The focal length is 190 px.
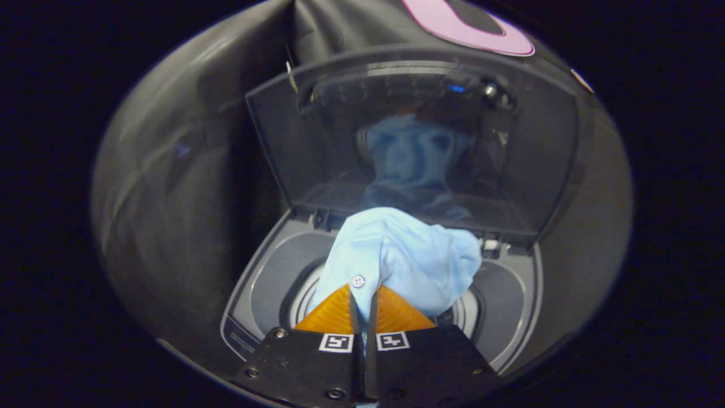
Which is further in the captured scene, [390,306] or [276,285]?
[276,285]

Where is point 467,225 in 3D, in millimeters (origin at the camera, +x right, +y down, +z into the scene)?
(111, 18, 186)

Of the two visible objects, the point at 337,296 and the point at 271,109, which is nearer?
the point at 337,296

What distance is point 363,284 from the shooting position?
0.119 metres

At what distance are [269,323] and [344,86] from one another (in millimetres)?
317

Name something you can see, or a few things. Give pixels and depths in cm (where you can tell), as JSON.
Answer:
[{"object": "lid", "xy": [544, 153]}, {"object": "light blue button-up shirt", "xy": [408, 258]}, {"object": "top-loading washing machine", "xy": [266, 277], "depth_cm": 21.2}]

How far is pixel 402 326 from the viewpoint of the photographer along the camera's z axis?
79 mm

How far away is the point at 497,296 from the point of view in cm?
17.0

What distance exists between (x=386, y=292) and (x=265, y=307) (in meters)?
0.190

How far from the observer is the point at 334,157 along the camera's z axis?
18.4 cm

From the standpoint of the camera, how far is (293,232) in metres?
0.245

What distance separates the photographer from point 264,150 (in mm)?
204

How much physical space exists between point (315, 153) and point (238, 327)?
11.02 inches

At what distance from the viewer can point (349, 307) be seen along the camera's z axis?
101 mm

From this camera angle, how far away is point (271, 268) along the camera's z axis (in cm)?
22.1

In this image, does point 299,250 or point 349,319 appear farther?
point 299,250

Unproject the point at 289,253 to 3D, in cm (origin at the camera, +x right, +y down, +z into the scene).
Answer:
(-11.1, 6.7, 24.0)

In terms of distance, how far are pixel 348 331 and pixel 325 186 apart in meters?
0.181
